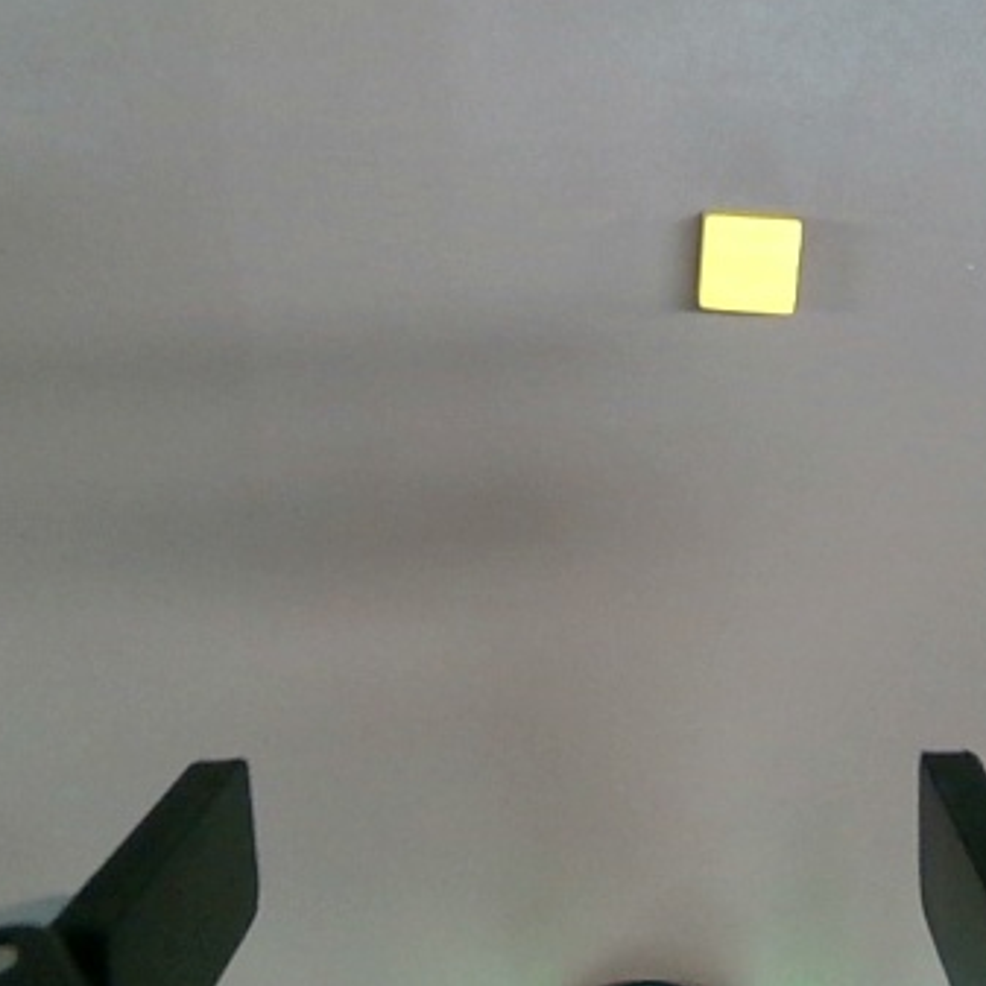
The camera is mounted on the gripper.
The yellow block — depth (mm)? No need to be exact. Just the number.
591
Width of the yellow block please. Give it in mm. No need to be exact. Just the number.
50
